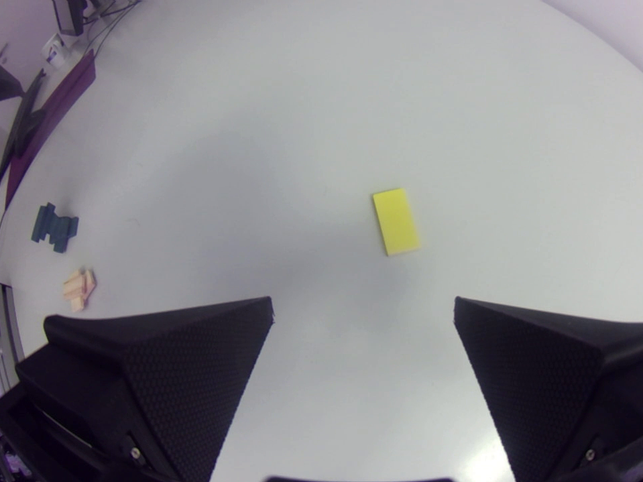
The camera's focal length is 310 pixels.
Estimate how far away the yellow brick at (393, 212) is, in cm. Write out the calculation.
Physical size ≈ 4.3 cm
Endpoints: (387, 190), (404, 252)
Size in the image = √((404 - 387)² + (252 - 190)²) = 64 px
Distance = focal length × physical size / size in the image = 310 × 4.3 / 64 = 20.8 cm
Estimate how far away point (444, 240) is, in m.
0.193
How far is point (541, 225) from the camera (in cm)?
19.0
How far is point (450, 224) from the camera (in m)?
0.196
